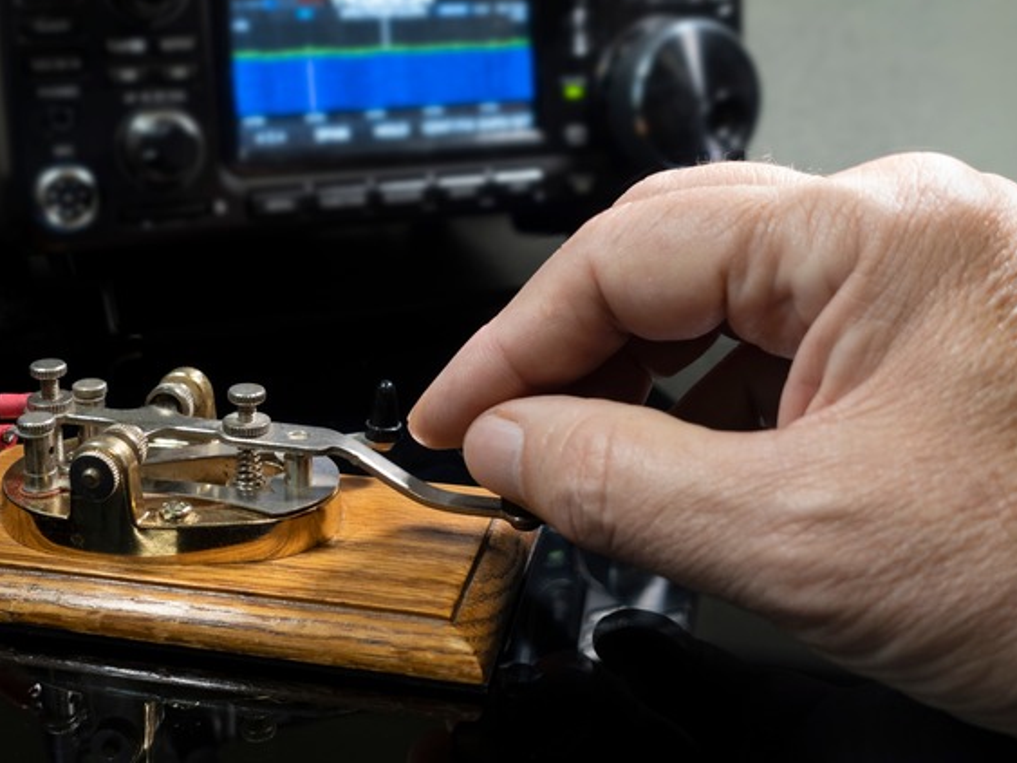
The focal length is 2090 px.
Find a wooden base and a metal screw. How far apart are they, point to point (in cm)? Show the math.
Wooden base: pixel (223, 608), depth ~ 39.5 cm
Metal screw: pixel (248, 429), depth ~ 42.9 cm
Gap in the image plane ~ 3.3 cm
Depth gap = 42.9 - 39.5 = 3.4 cm
Total distance = sqrt(gap in the image plane**2 + depth gap**2) = sqrt(3.3**2 + 3.4**2) = 4.7 cm
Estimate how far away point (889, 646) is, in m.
0.356
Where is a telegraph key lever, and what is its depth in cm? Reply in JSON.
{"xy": [195, 472], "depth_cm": 44.3}
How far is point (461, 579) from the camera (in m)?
0.404
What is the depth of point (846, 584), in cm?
35.1
